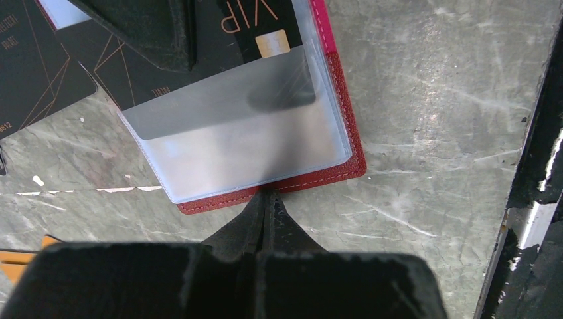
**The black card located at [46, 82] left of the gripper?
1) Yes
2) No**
1)

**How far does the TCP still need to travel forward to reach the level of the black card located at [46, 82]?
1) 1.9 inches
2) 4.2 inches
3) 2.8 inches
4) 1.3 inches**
4)

